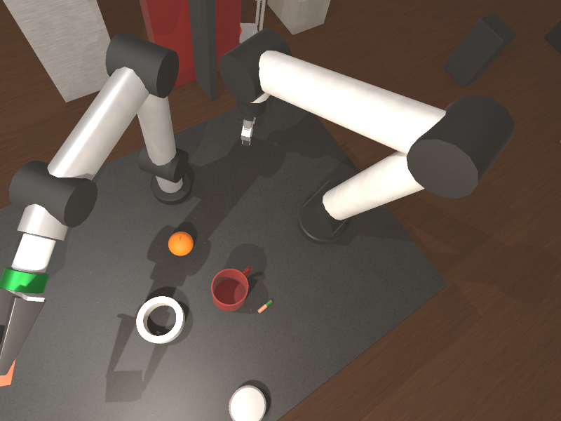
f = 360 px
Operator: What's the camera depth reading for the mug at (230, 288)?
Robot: 93.6 cm
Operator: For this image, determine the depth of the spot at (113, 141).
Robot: 59.7 cm
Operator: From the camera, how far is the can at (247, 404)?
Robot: 81.2 cm
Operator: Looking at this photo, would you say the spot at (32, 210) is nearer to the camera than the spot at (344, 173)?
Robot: Yes
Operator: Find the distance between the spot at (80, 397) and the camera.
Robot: 80.0 cm
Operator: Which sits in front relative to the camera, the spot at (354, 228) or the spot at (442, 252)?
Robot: The spot at (354, 228)
